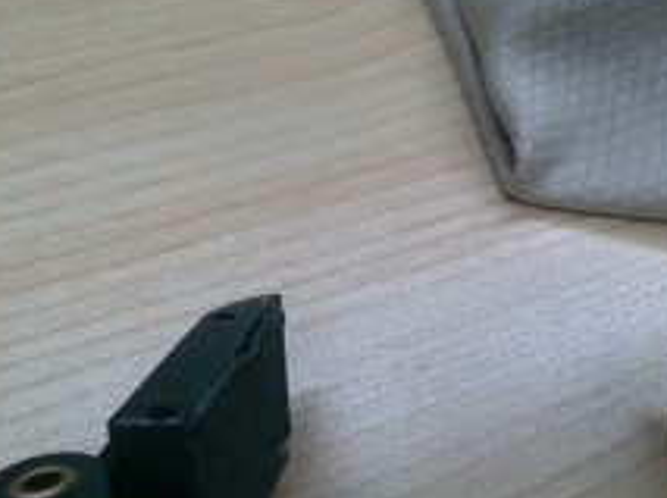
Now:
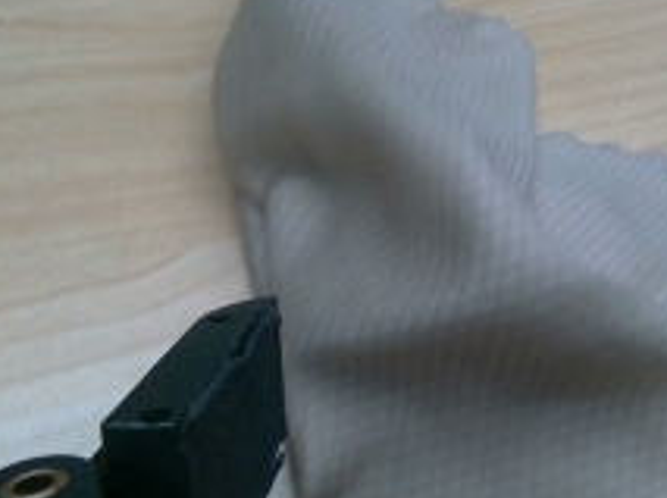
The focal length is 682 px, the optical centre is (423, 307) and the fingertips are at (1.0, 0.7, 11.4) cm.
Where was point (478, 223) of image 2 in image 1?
out of view
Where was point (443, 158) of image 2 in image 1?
out of view
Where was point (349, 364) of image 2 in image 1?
[558, 28]
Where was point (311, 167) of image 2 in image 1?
out of view
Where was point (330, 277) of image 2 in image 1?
out of view
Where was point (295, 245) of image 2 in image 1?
out of view
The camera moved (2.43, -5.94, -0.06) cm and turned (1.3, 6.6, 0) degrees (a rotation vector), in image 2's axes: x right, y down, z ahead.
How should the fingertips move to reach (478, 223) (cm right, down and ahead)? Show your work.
Same point in image 1: out of view, so can't triangulate
Estimated depth ≈ 12.5 cm
Right of the camera = (x - centre x) · depth / focal length = (478 - 423) · 12.5 / 682 = 1.0 cm
Down from the camera = (y - centre y) · depth / focal length = (223 - 307) · 12.5 / 682 = -1.5 cm
Offset = (right, down, depth) - fingertips = (1.0, -1.5, 12.5) - (1.0, 0.7, 11.4) = (0.0, -2.2, 1.1) cm
Between the fingers? no
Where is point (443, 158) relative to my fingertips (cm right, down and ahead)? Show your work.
Same point in image 1: out of view, so can't triangulate
Estimated depth ≈ 13.2 cm
Right of the camera = (x - centre x) · depth / focal length = (443 - 423) · 13.2 / 682 = 0.4 cm
Down from the camera = (y - centre y) · depth / focal length = (158 - 307) · 13.2 / 682 = -2.9 cm
Offset = (right, down, depth) - fingertips = (0.4, -2.9, 13.2) - (1.0, 0.7, 11.4) = (-0.6, -3.6, 1.8) cm
Between the fingers? no
